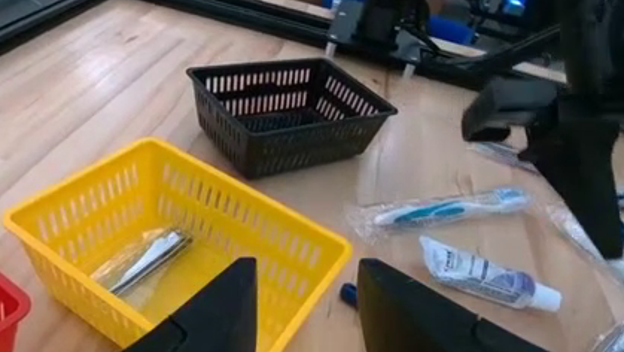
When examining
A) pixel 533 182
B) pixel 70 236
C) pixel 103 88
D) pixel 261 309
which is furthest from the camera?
pixel 533 182

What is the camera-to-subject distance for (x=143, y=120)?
42.5 centimetres

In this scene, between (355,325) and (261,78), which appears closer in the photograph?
(355,325)

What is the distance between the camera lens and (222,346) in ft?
0.22

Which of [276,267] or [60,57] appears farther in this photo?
[60,57]

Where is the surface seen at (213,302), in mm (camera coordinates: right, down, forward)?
(-17, 22, 80)

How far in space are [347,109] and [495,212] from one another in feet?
0.53

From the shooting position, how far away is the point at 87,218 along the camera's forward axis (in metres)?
0.27

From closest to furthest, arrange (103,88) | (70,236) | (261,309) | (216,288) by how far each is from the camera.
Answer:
(216,288) → (70,236) → (261,309) → (103,88)

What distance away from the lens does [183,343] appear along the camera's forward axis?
0.07m

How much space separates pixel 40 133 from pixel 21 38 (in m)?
0.18

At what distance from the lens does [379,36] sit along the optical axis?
64.5 centimetres

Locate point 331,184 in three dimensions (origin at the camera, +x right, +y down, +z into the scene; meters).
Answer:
(0.015, 0.007, 0.414)

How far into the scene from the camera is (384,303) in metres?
0.09

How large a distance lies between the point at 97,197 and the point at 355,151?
23.7 cm

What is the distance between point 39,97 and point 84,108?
4.1cm

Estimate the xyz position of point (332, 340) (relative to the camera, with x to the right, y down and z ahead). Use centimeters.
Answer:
(1.2, 9.8, 28.4)

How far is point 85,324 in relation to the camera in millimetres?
250

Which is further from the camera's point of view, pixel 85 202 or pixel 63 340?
pixel 85 202

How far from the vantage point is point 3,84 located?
0.42 m

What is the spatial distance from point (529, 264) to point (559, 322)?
0.181 ft

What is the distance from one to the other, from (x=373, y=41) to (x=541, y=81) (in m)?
0.39

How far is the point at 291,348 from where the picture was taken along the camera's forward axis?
272 millimetres
